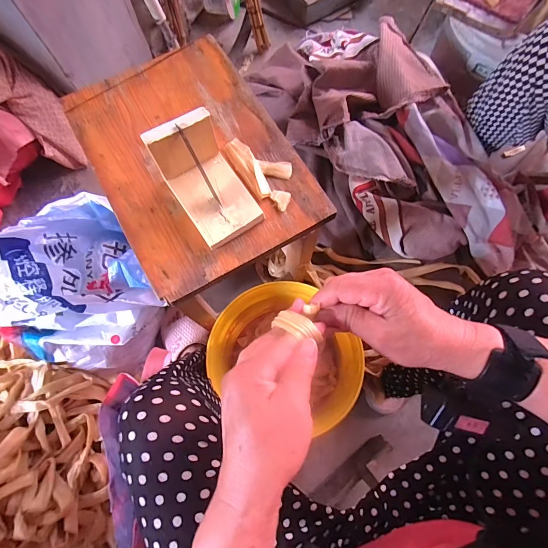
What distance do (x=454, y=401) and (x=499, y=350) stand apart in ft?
0.183

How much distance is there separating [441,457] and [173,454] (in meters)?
0.281

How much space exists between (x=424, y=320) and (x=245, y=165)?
11.23 inches

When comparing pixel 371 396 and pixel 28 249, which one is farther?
pixel 371 396

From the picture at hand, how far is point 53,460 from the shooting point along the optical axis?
598 mm

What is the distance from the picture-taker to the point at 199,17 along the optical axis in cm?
102.1

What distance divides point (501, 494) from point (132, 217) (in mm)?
497

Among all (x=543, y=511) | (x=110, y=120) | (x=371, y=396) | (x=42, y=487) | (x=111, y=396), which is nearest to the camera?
(x=543, y=511)

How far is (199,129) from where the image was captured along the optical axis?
0.381 m

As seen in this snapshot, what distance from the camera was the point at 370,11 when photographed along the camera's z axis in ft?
3.427

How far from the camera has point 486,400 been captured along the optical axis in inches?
10.62

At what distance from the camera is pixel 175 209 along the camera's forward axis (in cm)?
42.1

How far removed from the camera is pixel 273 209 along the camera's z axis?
0.420 meters

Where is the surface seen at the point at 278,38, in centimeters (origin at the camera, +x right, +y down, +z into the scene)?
(1.4, -71.1, 102.9)

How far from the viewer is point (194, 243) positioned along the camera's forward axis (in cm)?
40.8

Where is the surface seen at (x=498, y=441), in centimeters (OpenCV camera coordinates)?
(22.8, 17.0, 34.7)

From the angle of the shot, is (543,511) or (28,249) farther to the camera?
(28,249)

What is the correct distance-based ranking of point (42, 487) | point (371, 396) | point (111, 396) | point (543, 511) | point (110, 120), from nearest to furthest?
point (543, 511), point (110, 120), point (111, 396), point (42, 487), point (371, 396)

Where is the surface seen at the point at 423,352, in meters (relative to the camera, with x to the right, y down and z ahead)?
(0.113, 0.059, 0.257)

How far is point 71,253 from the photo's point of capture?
0.636m

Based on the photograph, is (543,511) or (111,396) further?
(111,396)

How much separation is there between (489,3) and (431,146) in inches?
12.51

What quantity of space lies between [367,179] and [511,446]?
456mm
